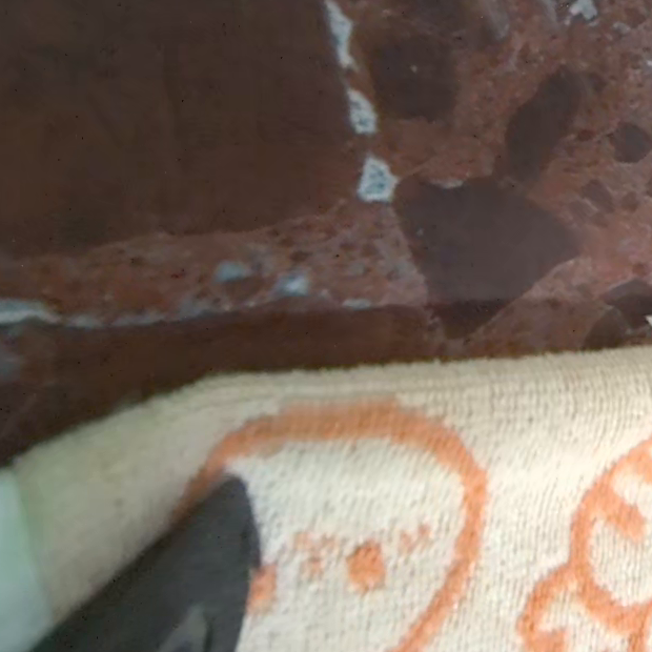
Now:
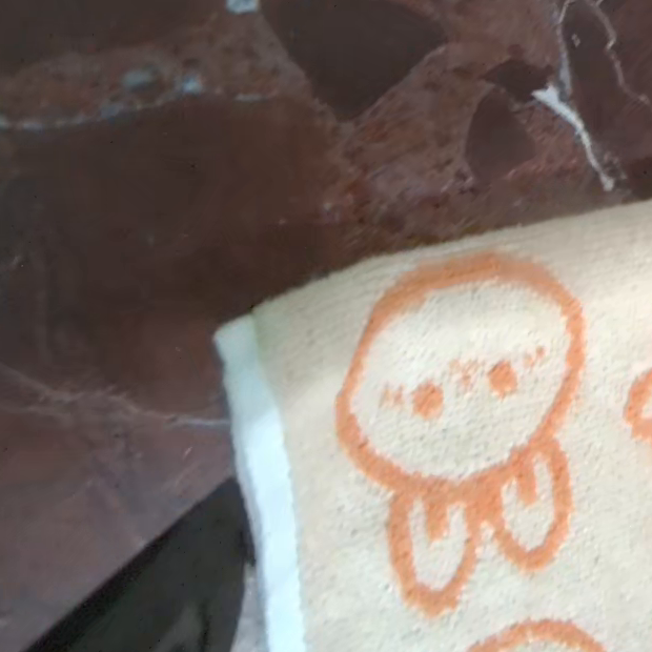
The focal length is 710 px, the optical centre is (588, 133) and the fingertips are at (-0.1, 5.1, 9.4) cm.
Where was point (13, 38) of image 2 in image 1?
[88, 207]
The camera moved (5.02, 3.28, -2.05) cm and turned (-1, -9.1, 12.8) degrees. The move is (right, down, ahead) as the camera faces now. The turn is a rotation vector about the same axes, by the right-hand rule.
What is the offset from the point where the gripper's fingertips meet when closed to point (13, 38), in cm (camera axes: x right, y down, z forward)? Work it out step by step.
In image 1: (88, 207)
Lens distortion: small
With the camera's turn undone = (88, 207) rotated by (1, 9.1, -12.8) degrees = (265, 276)
Parallax in x = 265 − 13 = 252 px
Pixels from centre = 265 − 588 = -323 px
Depth = (focal length × move right − pixels from centre × move ahead) ÷ parallax = (710 × 5.02 − (-323) × (-2.05)) ÷ 252 = (3564.2 − 662.15) ÷ 252 = 2902.05 ÷ 252 = 11.5 cm
Right of the camera = (x − centre x) × depth ÷ focal length = (13 − 588) × 11.5 ÷ 710 = -9.3 cm
Down from the camera = (y − centre y) × depth ÷ focal length = (38 − 133) × 11.5 ÷ 710 = -1.5 cm
From the fingertips = (right, down, depth) − fingertips = (-9.3, -1.5, 11.5) − (-0.1, 5.1, 9.4) = (-9.2, -6.6, 2.1) cm
Between the fingers? no
